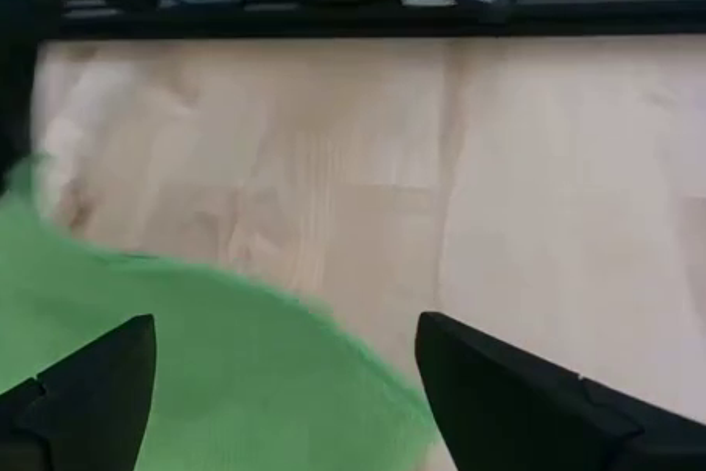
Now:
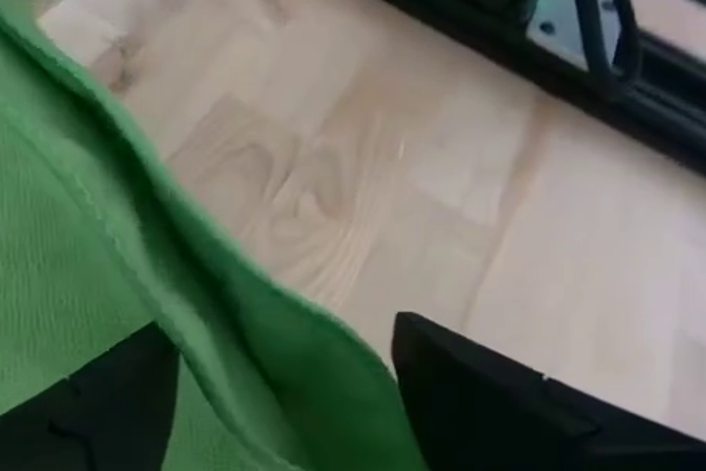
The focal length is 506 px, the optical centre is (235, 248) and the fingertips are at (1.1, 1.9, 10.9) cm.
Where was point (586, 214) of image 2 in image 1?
[533, 129]
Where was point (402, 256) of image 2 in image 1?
[358, 249]
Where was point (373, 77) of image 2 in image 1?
[286, 107]
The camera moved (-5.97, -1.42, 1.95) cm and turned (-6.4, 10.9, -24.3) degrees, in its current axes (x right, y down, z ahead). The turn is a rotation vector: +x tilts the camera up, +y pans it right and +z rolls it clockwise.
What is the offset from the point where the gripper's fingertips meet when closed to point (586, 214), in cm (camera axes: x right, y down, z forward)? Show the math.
Match in image 1: (533, 129)
Lens distortion: small
With the camera's turn undone = (533, 129) rotated by (6.4, -10.9, 24.3) degrees = (453, 189)
Shift in x = 453 - 586 = -133 px
Pixels from centre = 453 - 235 = 218 px
Depth = (focal length · move right - pixels from centre · move ahead) / shift = (506 · (-5.97) - 218 · 1.95) / (-133) = (-3020.82 - 425.1) / (-133) = -3445.92 / (-133) = 25.9 cm
Right of the camera ≈ 18.2 cm
Down from the camera ≈ -1.8 cm
Offset = (right, down, depth) - fingertips = (18.2, -1.8, 25.9) - (1.1, 1.9, 10.9) = (17.1, -3.7, 15.0) cm
Between the fingers? no
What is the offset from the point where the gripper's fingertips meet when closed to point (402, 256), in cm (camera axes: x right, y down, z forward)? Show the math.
Match in image 1: (358, 249)
Lens distortion: small
With the camera's turn undone = (358, 249) rotated by (6.4, -10.9, 24.3) degrees = (263, 224)
Shift in x = 263 - 402 = -139 px
Pixels from centre = 263 - 235 = 28 px
Depth = (focal length · move right - pixels from centre · move ahead) / shift = (506 · (-5.97) - 28 · 1.95) / (-139) = (-3020.82 - 54.6) / (-139) = -3075.42 / (-139) = 22.1 cm
Right of the camera = (x - centre x) · depth / focal length = (402 - 235) · 22.1 / 506 = 7.3 cm
Down from the camera = (y - centre y) · depth / focal length = (256 - 248) · 22.1 / 506 = 0.3 cm
Offset = (right, down, depth) - fingertips = (7.3, 0.3, 22.1) - (1.1, 1.9, 10.9) = (6.2, -1.6, 11.2) cm
Between the fingers? no
